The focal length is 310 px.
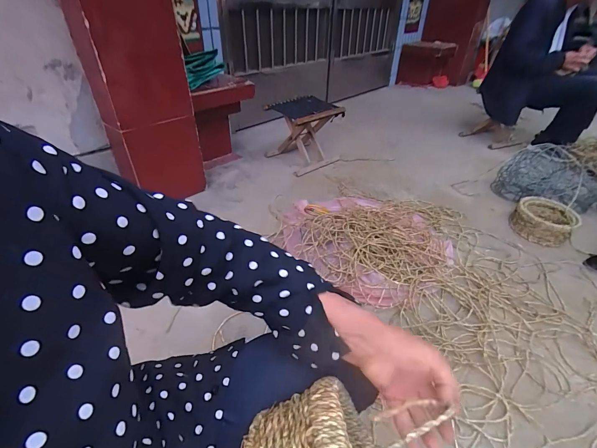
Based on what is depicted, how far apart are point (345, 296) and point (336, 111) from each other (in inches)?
53.53

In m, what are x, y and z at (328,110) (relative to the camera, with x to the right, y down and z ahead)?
(0.149, -0.561, 1.532)

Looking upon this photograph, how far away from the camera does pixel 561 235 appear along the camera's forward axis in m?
1.236

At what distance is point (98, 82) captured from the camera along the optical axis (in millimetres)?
1062

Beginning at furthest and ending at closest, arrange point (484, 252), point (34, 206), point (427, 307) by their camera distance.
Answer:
point (484, 252) → point (427, 307) → point (34, 206)

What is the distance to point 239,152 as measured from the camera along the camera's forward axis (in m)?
1.966

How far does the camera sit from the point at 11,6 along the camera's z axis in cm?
89.6

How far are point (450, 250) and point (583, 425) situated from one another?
58.8 centimetres

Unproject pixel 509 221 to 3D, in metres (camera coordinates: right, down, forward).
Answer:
(0.956, -0.010, 1.411)

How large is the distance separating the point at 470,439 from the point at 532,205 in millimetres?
1082

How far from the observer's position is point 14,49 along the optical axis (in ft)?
3.102

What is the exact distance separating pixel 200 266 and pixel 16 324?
6.15 inches

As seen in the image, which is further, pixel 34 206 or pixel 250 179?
pixel 250 179

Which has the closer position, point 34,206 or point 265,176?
point 34,206

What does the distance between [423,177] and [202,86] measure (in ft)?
4.154

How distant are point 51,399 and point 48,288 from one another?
2.66 inches

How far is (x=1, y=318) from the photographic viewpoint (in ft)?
0.568

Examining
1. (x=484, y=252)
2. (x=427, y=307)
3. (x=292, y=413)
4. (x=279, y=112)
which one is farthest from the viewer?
(x=279, y=112)

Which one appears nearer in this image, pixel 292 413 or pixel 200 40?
pixel 292 413

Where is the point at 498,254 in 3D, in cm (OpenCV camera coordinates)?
(78.2, 11.8, 121.5)

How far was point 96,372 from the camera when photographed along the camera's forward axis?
21.7 centimetres

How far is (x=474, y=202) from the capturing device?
1.553m

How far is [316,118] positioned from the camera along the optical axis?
152.8 centimetres
